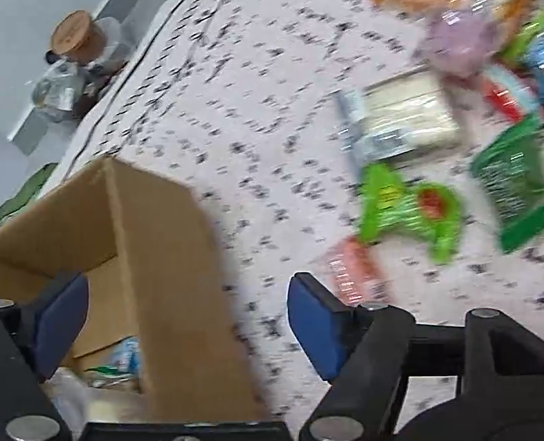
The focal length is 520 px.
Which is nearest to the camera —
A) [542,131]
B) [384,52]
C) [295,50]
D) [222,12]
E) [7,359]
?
[7,359]

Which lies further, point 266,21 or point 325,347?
point 266,21

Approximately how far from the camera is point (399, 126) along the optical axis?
0.940 feet

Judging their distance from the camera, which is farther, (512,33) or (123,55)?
(123,55)

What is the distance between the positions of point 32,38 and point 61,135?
28.0 cm

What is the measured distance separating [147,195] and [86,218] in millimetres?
65

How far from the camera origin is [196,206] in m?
0.338

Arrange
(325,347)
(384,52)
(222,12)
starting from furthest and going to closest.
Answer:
(222,12)
(384,52)
(325,347)

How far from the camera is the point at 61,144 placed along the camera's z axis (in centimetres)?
127.5

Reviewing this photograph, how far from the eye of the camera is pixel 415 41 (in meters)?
0.319

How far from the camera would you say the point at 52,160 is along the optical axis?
4.184 ft

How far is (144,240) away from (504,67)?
0.756 ft

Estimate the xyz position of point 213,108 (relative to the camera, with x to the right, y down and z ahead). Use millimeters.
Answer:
(-44, -85, 387)

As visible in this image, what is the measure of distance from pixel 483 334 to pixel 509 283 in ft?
0.620

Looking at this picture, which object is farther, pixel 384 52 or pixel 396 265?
pixel 384 52

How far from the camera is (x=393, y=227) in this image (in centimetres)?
28.0

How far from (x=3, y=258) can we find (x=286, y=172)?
224 mm

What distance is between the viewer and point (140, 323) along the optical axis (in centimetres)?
24.7

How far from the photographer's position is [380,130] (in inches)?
11.42

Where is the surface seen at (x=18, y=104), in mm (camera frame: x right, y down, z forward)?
(-701, -316, 1287)

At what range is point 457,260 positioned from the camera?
27.4 centimetres

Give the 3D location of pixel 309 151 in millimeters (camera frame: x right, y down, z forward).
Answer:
(25, -45, 337)

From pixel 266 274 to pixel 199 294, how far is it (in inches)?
2.01
